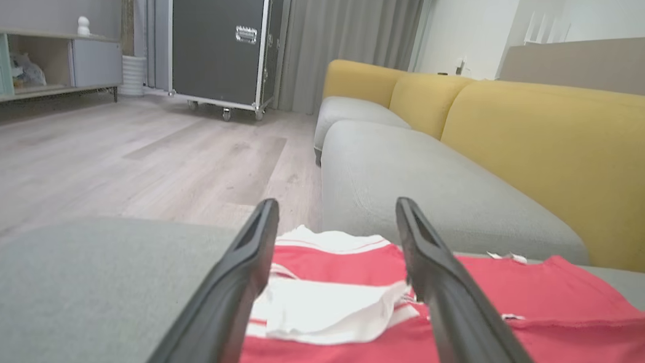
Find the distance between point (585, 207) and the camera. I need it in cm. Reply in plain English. Relative to the camera, point (585, 207) sits at a depth of 69.5 centimeters.
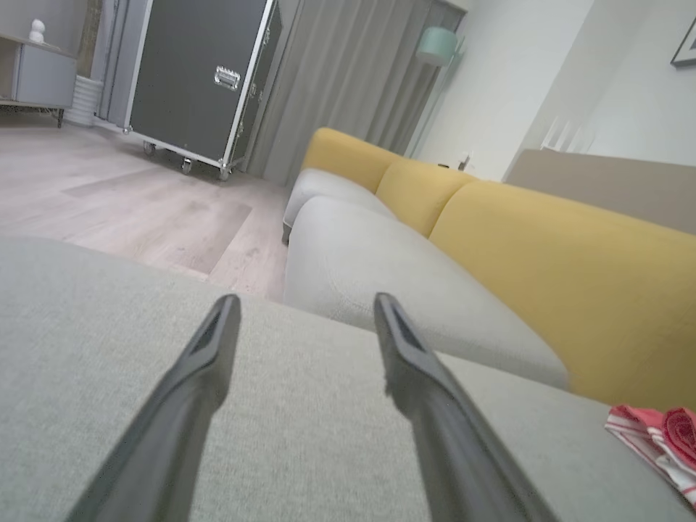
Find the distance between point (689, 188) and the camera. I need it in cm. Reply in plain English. Relative to the camera, point (689, 188) sits at a depth of 104.6 centimeters.
